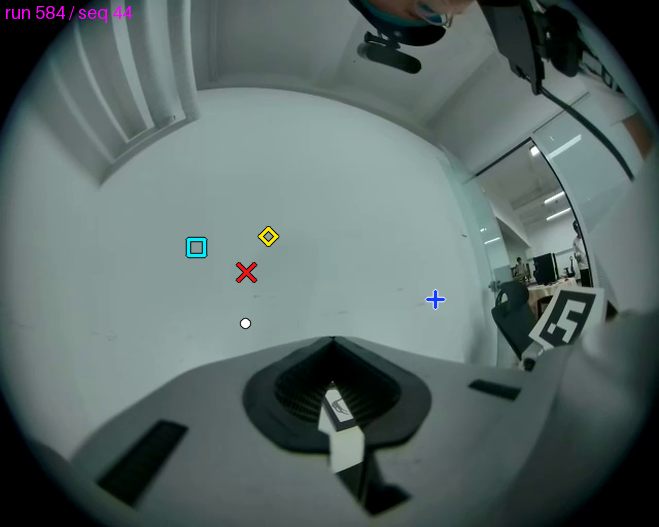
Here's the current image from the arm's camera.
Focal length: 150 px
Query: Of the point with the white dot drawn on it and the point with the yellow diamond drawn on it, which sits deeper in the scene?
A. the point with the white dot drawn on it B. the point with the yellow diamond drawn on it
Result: B.
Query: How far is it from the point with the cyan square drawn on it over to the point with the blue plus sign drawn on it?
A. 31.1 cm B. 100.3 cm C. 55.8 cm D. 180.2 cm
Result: B.
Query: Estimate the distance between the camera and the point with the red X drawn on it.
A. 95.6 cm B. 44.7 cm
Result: B.
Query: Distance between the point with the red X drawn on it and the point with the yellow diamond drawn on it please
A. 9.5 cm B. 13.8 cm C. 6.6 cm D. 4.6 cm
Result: B.
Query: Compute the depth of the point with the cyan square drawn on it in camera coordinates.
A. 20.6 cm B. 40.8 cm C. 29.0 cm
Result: B.
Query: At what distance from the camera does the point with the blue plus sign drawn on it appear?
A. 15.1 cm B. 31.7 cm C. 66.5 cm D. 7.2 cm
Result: C.
